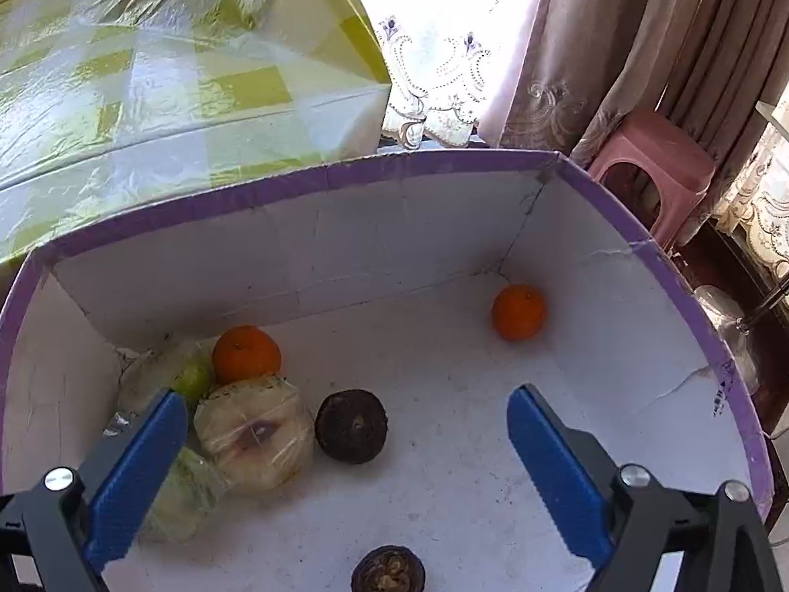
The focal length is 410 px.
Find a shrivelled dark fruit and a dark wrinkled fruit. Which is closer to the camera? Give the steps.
Shrivelled dark fruit: pixel (389, 578), depth ≈ 16.1 cm
Dark wrinkled fruit: pixel (351, 420), depth ≈ 21.0 cm
Depths: 16.1 < 21.0
Answer: shrivelled dark fruit
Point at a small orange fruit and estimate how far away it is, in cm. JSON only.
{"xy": [519, 311], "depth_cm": 25.6}
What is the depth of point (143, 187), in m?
0.18
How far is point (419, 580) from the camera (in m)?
0.16
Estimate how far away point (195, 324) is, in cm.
24.3
